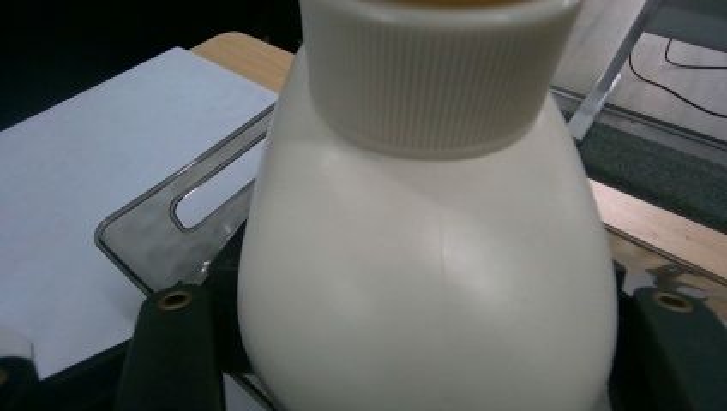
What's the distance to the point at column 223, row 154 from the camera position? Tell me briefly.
Its depth is about 22.0 cm.
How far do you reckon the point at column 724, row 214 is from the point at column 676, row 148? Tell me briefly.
Straight line: 27.8 cm.
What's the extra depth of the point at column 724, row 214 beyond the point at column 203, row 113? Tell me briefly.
By about 72.3 cm.
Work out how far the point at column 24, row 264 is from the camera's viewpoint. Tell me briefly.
It's 25.3 cm away.
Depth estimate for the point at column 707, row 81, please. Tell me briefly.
148.4 cm from the camera.
